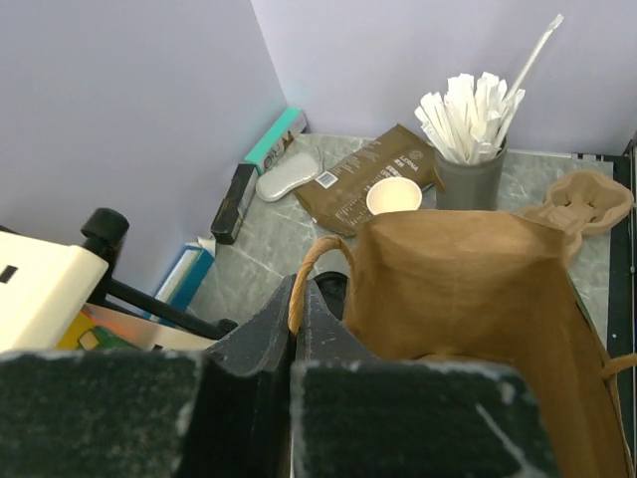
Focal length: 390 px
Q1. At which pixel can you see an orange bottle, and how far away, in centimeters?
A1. can't see any orange bottle

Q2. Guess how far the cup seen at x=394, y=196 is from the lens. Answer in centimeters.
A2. about 63.4 centimetres

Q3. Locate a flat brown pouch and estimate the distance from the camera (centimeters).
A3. x=344, y=189, 77.4 centimetres

